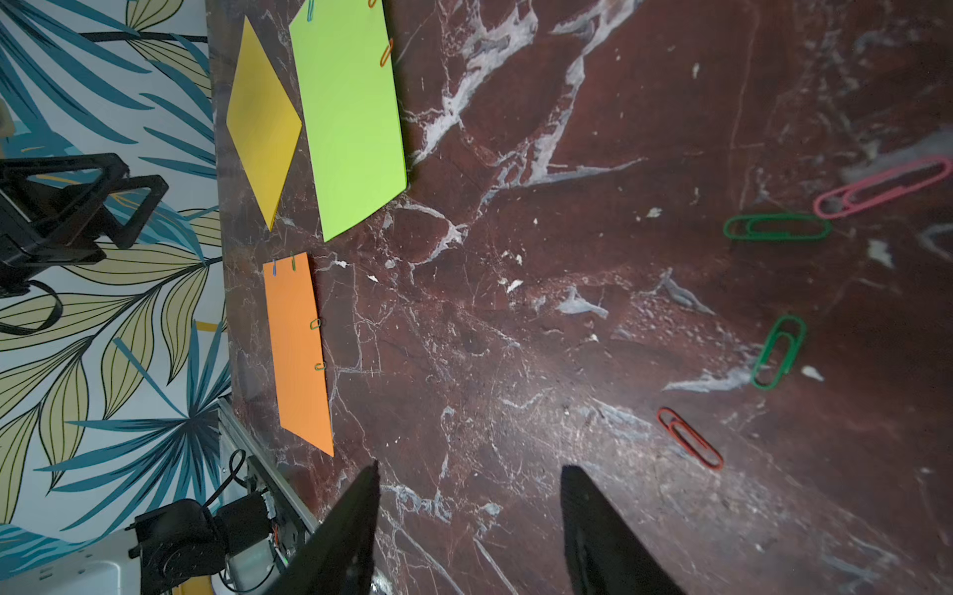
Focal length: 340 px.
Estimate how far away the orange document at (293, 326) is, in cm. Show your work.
Actual size ≈ 21.0 cm
Endpoints: (286, 257), (307, 441)
Size in pixels = √((307 - 286)² + (441 - 257)²) = 185 px
Depth = focal length × actual size / size in pixels = 340 × 21.0 / 185 = 38.6 cm
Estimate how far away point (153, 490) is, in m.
0.643
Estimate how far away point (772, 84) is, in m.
0.116
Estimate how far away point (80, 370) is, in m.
0.546
